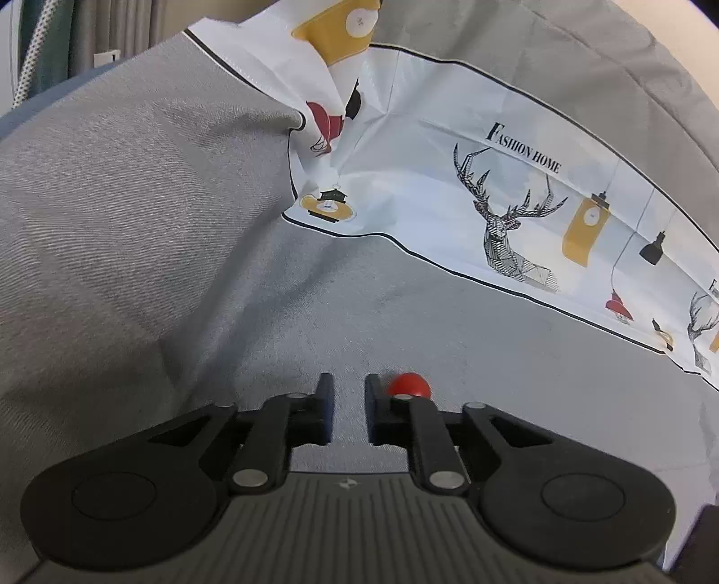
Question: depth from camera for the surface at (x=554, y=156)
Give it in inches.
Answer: 14.8

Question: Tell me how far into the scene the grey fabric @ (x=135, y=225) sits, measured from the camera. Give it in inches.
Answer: 4.1

